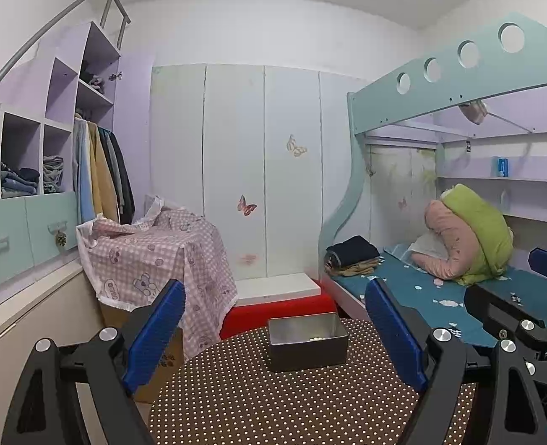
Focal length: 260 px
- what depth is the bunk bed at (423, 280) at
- 1.39 meters
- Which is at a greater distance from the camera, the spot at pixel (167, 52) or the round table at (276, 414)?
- the spot at pixel (167, 52)
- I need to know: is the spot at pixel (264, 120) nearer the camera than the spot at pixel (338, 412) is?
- no
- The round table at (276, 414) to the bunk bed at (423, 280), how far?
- 1.41 meters
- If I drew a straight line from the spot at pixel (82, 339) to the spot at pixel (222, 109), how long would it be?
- 1.51 meters
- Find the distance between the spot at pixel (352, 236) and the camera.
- 1.87 meters
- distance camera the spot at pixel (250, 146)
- 1.65 meters
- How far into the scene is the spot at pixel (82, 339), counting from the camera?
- 0.71 meters
